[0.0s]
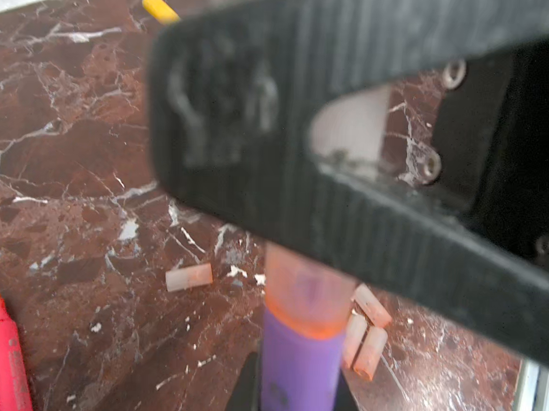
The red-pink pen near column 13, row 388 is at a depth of 21.9 cm.
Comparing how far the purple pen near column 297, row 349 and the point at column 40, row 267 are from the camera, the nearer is the purple pen near column 297, row 349.
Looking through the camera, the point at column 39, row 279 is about 26.7 cm away.
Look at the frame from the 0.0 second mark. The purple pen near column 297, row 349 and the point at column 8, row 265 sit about 30.2 cm from each other.
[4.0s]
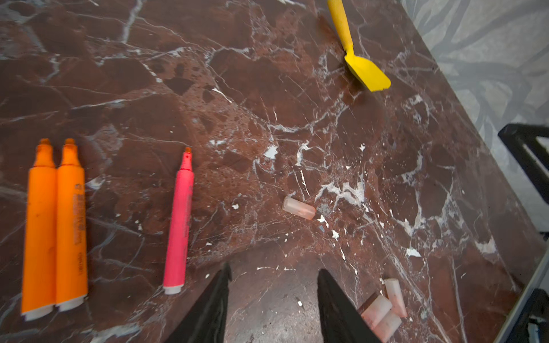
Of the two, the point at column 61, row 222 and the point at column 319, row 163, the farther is the point at column 319, row 163.
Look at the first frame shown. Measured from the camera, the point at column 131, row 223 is 30.2 cm away.
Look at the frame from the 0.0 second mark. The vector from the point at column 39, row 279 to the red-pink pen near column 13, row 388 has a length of 7.4 cm.
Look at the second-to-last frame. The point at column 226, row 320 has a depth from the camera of 26.7 cm.
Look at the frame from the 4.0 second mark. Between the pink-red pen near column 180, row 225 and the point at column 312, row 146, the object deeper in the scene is the point at column 312, row 146.
